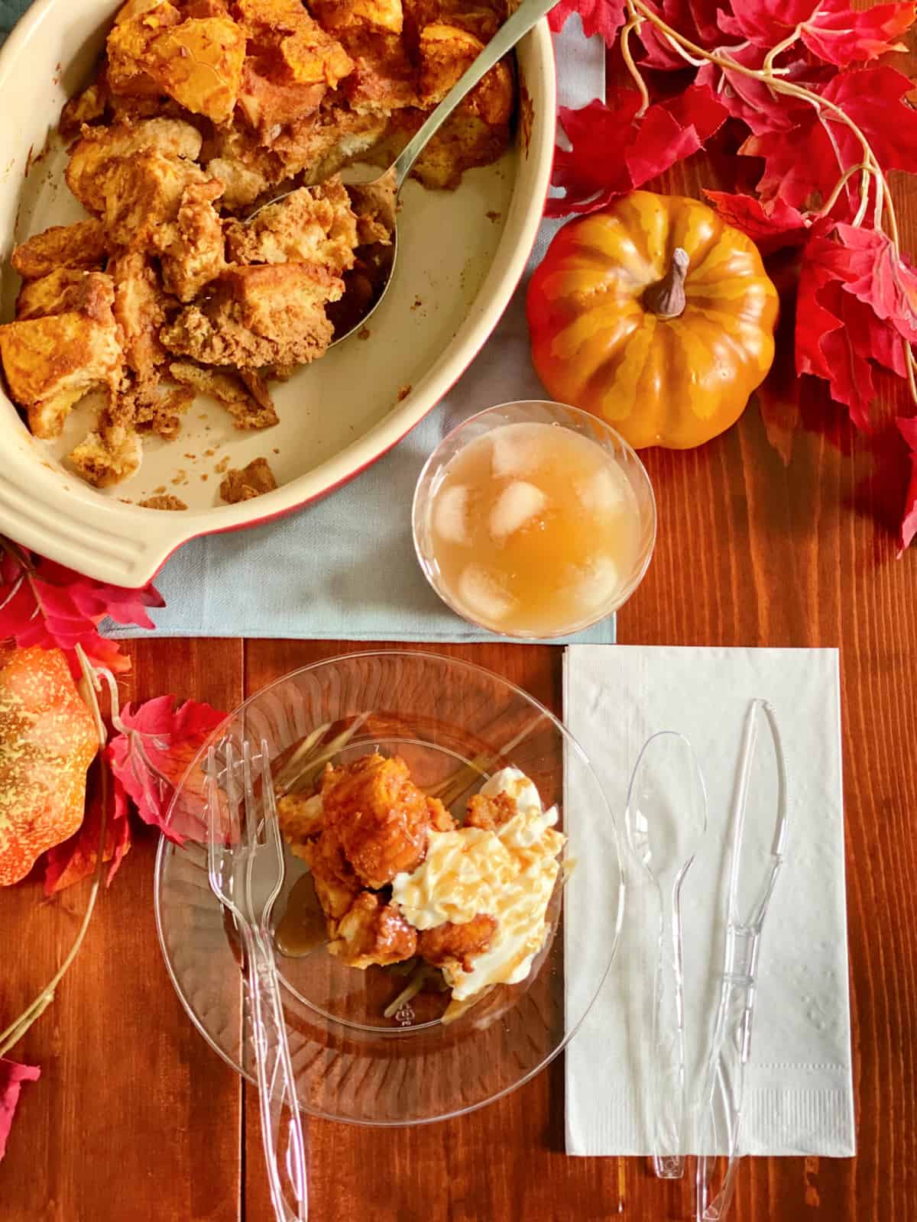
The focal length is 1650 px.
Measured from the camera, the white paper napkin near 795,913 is 0.65 metres away.
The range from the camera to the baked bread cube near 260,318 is 0.61 metres.
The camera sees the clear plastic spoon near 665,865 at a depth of 0.65 metres.
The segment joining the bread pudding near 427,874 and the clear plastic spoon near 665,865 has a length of 0.10 metres.
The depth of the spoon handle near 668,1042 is 0.64 metres.
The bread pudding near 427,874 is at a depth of 0.61 metres.
